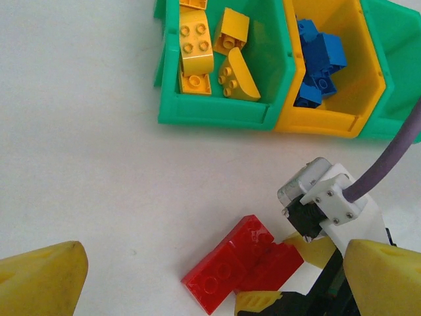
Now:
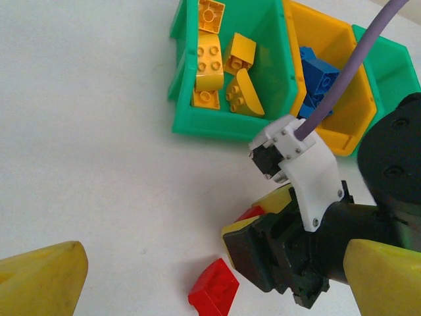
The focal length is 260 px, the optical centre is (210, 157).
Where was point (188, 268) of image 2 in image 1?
[183, 268]
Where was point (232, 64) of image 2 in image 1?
[224, 44]
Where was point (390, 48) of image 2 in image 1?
[401, 14]
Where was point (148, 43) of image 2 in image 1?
[130, 25]
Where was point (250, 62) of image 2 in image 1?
[244, 40]
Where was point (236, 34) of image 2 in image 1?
[226, 9]
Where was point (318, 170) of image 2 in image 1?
moved
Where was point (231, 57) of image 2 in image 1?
[222, 35]
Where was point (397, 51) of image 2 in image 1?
[408, 16]
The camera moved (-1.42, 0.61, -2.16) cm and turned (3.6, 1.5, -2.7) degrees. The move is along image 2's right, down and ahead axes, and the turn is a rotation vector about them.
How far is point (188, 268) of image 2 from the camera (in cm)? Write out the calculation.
Match in image 1: (183, 268)
Lens distortion: small
With the camera's turn undone = (183, 268) rotated by (-3.6, -1.5, 2.7) degrees = (169, 287)
Shift in x = 169 - 188 = -19 px
Pixels from centre = 169 - 210 = -41 px
Depth = (focal length * move right - pixels from centre * move ahead) / shift = (260 * (-1.42) - (-41) * (-2.16)) / (-19) = (-369.2 - 88.56) / (-19) = -457.76 / (-19) = 24.1 cm
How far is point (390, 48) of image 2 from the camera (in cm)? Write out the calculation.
Match in image 1: (401, 14)
Lens distortion: small
With the camera's turn undone = (401, 14) rotated by (-3.6, -1.5, 2.7) degrees = (391, 45)
Shift in y = 45 - 48 = -3 px, too small to triangulate
Estimated depth ~ 39.0 cm
